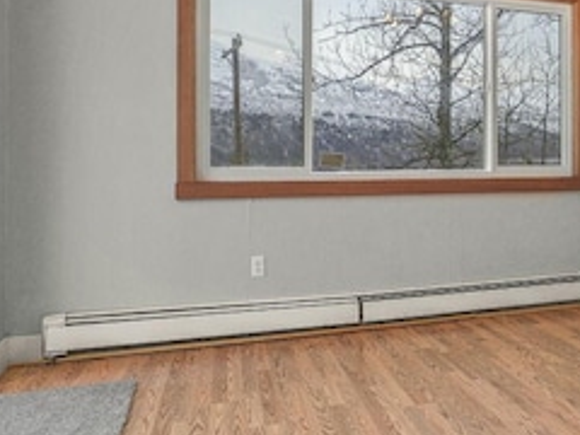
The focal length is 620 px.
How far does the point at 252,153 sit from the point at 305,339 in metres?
1.11

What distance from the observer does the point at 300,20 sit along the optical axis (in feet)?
12.4

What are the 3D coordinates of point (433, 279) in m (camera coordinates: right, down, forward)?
(0.92, 0.39, 3.84)

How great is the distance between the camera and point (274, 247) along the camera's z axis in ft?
12.2

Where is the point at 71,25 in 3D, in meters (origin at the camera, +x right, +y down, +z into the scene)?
(-1.04, -0.99, 3.55)

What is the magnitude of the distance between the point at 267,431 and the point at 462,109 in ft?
8.16

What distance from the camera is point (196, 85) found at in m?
3.64

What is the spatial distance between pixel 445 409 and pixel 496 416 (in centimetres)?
21

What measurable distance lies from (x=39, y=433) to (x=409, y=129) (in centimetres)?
249

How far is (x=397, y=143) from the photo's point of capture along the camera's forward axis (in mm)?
3906

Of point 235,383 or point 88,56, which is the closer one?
point 235,383

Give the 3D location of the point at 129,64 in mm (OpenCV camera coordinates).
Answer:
(-780, -815, 3590)

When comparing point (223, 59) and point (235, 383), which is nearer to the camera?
point (235, 383)

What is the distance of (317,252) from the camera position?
147 inches

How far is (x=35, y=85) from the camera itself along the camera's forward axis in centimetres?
355

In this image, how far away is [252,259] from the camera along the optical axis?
3694mm

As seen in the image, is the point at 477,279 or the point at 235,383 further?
the point at 477,279

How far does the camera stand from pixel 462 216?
12.7 ft

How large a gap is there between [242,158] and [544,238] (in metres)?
2.02

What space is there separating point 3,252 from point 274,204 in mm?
1296

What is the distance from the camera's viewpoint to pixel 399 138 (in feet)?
12.8
